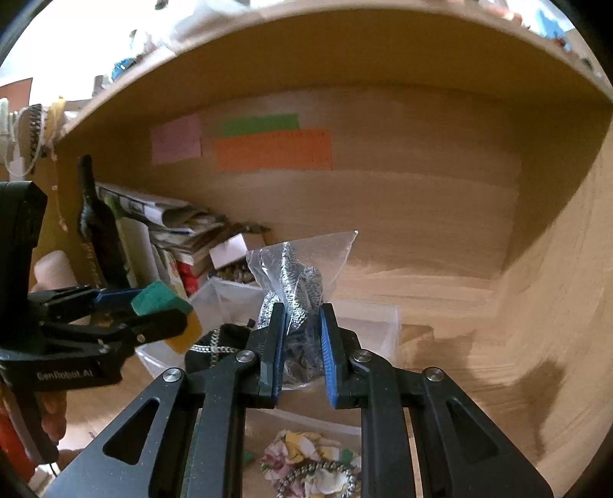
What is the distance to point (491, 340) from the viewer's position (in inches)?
10.02

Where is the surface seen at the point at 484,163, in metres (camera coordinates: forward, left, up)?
(0.248, -0.266, 0.129)

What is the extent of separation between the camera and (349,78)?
0.233m

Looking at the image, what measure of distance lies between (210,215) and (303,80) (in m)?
0.274

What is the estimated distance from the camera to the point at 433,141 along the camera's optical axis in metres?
0.266

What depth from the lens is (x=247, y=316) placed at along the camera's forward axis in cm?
33.1

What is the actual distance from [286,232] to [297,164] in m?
0.115

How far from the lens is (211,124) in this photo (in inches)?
13.72

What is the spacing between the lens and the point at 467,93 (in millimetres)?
209

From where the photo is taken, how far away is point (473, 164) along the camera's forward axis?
256 mm

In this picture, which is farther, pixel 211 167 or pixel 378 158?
pixel 211 167

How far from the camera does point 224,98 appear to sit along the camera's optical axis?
0.296 m

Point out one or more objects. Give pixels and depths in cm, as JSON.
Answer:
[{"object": "shelf underside", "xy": [345, 58], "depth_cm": 16.4}, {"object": "bagged steel scourers", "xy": [295, 287], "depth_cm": 11.8}]

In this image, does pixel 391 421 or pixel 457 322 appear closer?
pixel 391 421

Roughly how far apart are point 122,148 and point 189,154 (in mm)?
206

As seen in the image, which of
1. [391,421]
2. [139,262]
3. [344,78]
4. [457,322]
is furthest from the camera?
[139,262]

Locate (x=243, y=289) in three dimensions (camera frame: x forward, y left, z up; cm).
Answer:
(30.5, 7.6, -4.9)

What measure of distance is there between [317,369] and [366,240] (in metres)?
0.276
